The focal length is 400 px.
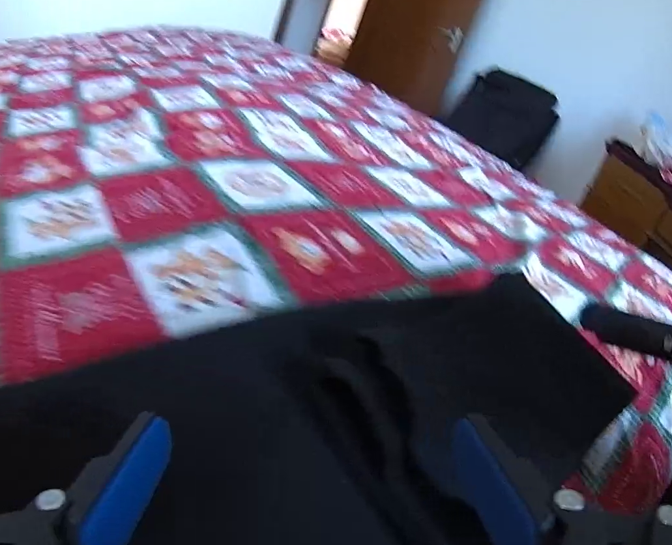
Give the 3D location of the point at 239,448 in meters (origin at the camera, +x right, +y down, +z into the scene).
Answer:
(-0.037, 0.068, 0.141)

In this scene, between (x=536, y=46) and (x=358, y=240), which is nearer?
(x=358, y=240)

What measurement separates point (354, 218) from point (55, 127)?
1.108ft

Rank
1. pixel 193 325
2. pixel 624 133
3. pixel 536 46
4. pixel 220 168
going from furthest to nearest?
pixel 536 46 → pixel 624 133 → pixel 220 168 → pixel 193 325

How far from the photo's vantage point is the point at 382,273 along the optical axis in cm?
27.8

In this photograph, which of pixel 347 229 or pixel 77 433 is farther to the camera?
pixel 347 229

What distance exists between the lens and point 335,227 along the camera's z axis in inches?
12.08

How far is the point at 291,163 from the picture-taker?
1.266 ft

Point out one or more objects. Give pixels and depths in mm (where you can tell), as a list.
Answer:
- black pants (256, 426): 151 mm
- wooden cabinet (647, 204)
- black bag (510, 113): 2007 mm

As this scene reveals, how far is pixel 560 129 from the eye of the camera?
1.94 metres

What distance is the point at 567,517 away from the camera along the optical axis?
2.25 inches

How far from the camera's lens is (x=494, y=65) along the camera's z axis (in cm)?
215.4

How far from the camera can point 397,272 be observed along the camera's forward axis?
28.4 centimetres

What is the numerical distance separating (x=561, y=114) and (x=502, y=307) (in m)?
2.27

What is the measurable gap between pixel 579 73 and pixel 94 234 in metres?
2.47

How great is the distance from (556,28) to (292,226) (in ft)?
8.14

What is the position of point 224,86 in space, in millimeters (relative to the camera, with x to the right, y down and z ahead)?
(-164, -288, 546)

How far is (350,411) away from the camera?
0.555 ft
